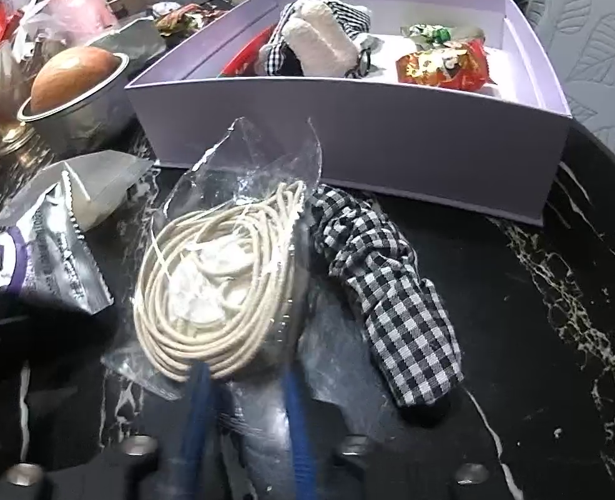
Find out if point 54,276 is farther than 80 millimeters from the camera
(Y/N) Y
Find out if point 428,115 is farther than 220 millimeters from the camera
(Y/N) N
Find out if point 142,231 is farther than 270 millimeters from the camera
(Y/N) N
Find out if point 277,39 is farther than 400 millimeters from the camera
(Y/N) N
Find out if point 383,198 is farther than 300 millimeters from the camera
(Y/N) N
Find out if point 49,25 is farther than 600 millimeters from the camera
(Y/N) N
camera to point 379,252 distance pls 127 millimeters
